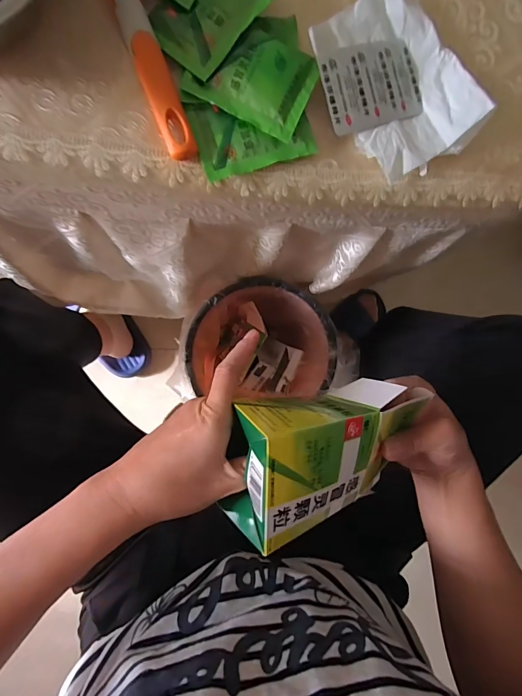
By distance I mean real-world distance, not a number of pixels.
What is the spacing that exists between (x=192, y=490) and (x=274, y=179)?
232mm

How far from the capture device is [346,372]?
56.7 centimetres

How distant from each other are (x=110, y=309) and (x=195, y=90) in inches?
14.71

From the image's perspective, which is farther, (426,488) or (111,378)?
(111,378)

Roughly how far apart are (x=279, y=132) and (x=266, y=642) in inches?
12.88

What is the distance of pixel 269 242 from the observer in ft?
1.36

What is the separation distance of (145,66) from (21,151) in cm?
10.2

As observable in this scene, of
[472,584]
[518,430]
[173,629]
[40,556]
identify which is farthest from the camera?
[518,430]

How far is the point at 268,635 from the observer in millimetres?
225

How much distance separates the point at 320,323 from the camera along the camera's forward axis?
562 millimetres

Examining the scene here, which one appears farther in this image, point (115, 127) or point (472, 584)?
point (472, 584)

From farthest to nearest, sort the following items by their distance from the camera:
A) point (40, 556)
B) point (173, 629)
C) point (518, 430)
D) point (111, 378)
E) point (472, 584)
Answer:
point (111, 378) → point (518, 430) → point (472, 584) → point (173, 629) → point (40, 556)

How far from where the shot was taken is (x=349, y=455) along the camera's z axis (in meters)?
0.26

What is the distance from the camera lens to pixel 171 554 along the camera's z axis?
0.33 meters

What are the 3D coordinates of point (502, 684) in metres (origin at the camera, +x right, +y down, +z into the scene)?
(0.169, 0.235, 0.262)

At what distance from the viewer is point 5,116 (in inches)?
9.91

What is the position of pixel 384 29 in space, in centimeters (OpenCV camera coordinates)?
(9.2, -23.7, 28.0)

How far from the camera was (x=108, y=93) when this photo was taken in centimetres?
26.2

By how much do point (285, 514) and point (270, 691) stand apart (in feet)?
0.28

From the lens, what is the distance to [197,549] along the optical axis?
0.33 meters

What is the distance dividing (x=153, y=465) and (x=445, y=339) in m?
0.38

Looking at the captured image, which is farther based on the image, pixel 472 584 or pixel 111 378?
pixel 111 378

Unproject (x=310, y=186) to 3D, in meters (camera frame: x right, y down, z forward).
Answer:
(0.039, -0.125, 0.291)
